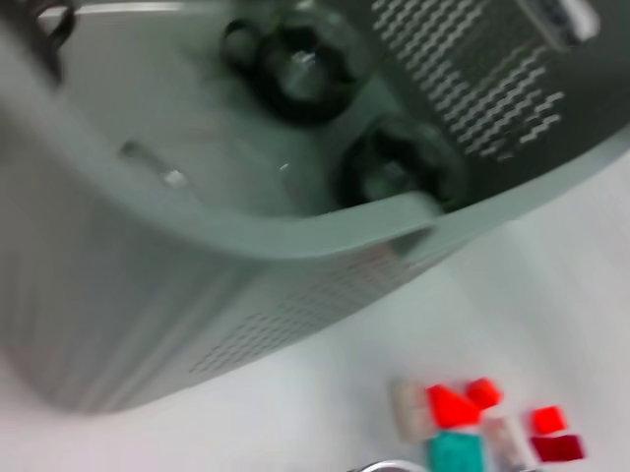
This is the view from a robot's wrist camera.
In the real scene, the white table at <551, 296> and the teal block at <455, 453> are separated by 0.18 m, point to point.
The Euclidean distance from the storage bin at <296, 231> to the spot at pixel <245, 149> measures 0.28 m.
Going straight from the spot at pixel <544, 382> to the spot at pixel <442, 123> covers 0.20 m.
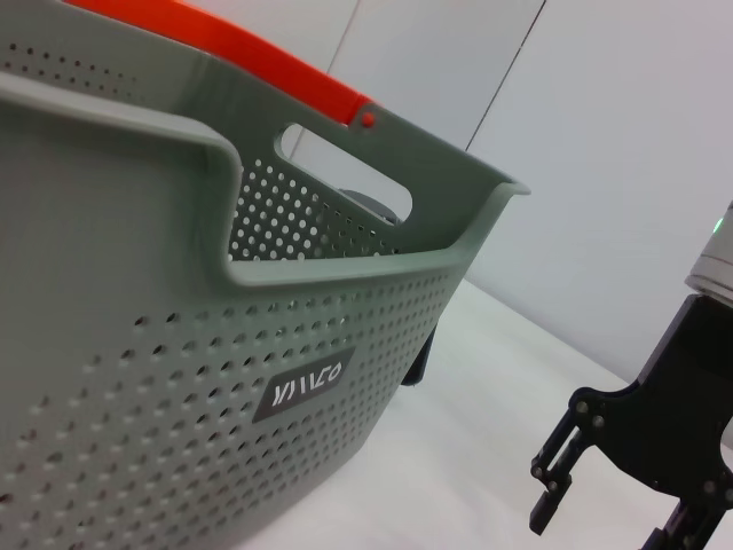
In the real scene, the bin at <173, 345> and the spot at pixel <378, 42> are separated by 0.53 m, point to point.
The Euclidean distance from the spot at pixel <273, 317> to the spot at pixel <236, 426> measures 0.05 m.
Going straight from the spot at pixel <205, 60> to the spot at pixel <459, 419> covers 0.32 m.
